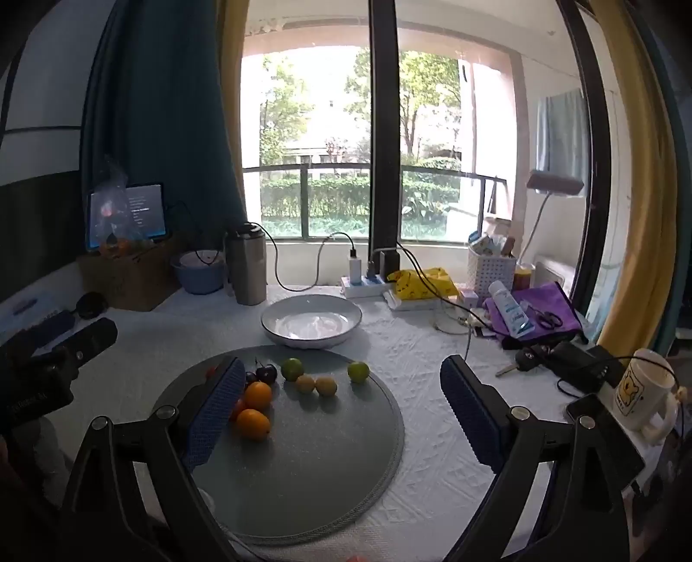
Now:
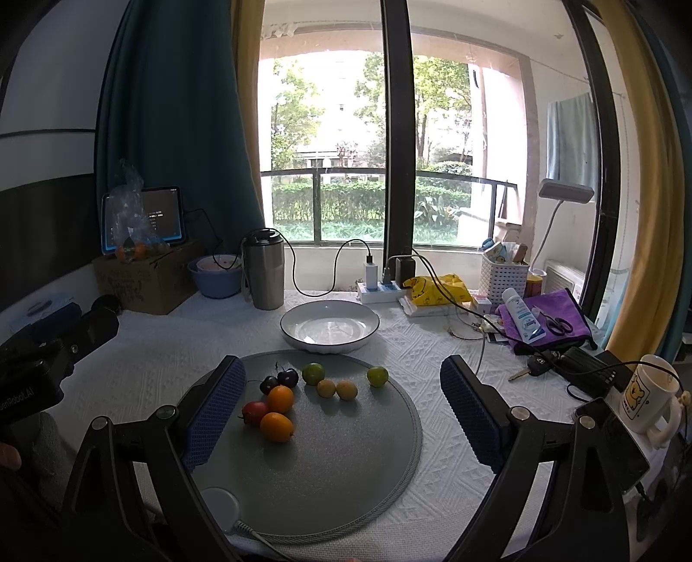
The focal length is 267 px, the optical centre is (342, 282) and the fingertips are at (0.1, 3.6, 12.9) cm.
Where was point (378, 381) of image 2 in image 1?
[359, 377]
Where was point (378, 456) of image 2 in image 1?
[358, 455]
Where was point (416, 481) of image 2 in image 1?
[398, 481]
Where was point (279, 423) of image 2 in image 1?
[255, 420]
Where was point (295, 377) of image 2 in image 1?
[274, 373]
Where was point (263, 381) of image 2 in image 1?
[245, 377]
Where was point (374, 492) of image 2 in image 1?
[354, 492]
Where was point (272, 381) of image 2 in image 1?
[251, 377]
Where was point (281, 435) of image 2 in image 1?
[258, 433]
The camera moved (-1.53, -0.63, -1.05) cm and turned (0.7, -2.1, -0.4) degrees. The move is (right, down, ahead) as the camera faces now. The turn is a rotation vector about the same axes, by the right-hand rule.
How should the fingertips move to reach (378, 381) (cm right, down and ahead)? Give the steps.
Match in image 1: (359, 377)
Lens distortion: too large to triangulate
Depth ≈ 33.8 cm
Right of the camera ≈ 4.9 cm
Down from the camera ≈ 13.3 cm
From the fingertips = (right, down, depth) − fingertips = (4.9, 13.3, 33.8) − (0.1, 3.6, 12.9) = (4.8, 9.7, 20.9) cm
Would closing now pinch that exact spot? no
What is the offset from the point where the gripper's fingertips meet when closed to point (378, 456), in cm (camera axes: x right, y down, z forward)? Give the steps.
Match in image 1: (358, 455)
Lens distortion: too large to triangulate
Depth ≈ 23.9 cm
Right of the camera ≈ 3.9 cm
Down from the camera ≈ 18.6 cm
From the fingertips = (right, down, depth) − fingertips = (3.9, 18.6, 23.9) − (0.1, 3.6, 12.9) = (3.8, 15.0, 11.0) cm
Would closing now pinch that exact spot? no
